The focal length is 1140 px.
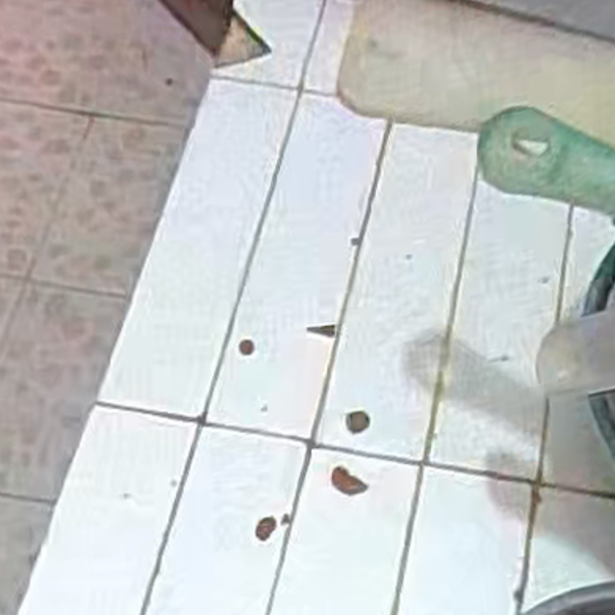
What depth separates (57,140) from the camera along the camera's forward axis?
1.749m

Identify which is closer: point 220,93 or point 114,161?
point 220,93

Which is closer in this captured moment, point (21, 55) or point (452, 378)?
point (452, 378)

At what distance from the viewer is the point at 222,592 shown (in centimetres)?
57.3

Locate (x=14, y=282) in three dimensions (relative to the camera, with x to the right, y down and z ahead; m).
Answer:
(-0.391, -0.033, 1.576)

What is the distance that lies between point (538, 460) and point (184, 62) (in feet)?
4.374

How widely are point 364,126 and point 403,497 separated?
0.847 ft

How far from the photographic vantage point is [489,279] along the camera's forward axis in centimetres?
67.1

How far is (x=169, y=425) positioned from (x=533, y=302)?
0.218 metres

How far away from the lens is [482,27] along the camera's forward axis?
738 millimetres

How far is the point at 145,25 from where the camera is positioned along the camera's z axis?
71.93 inches

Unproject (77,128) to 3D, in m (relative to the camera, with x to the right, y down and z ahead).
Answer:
(-0.343, -0.269, 1.760)

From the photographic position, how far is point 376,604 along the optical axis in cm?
56.9

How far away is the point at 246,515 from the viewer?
0.593 meters

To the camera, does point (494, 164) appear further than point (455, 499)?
No

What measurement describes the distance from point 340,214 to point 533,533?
23.3 cm

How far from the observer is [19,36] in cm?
181.8

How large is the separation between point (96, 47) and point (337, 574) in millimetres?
1388

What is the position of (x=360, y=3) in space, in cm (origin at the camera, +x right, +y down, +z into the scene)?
(3.6, -20.5, 77.7)

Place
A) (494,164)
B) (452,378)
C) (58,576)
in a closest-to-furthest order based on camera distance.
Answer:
1. (494,164)
2. (58,576)
3. (452,378)

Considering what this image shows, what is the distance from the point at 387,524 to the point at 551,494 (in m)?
0.088

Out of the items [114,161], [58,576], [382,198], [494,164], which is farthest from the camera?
[114,161]

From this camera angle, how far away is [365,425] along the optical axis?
616mm
